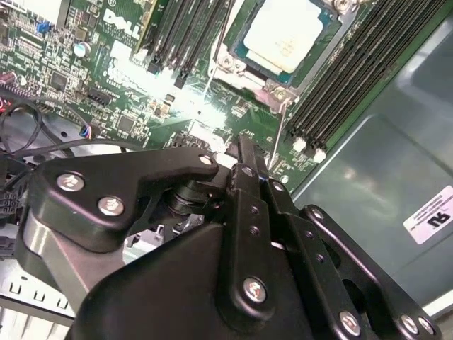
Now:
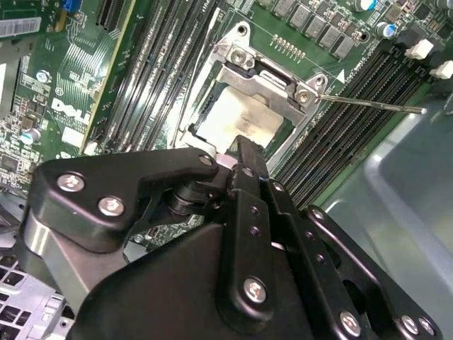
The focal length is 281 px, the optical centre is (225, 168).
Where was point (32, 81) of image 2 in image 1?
out of view
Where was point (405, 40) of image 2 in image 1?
out of view
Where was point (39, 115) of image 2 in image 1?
[91, 28]
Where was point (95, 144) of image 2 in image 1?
[145, 51]
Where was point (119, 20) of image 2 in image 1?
out of view
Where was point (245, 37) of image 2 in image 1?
out of view
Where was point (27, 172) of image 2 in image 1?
[74, 90]
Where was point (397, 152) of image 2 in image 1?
[430, 61]
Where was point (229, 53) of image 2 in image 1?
out of view
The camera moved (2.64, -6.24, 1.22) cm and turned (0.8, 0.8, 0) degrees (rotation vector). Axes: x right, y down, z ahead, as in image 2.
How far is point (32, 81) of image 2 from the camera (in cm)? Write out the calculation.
In image 1: out of view, so can't triangulate
Depth ≈ 17.7 cm
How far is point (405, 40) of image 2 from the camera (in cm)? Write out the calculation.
In image 1: out of view, so can't triangulate
Depth ≈ 14.5 cm
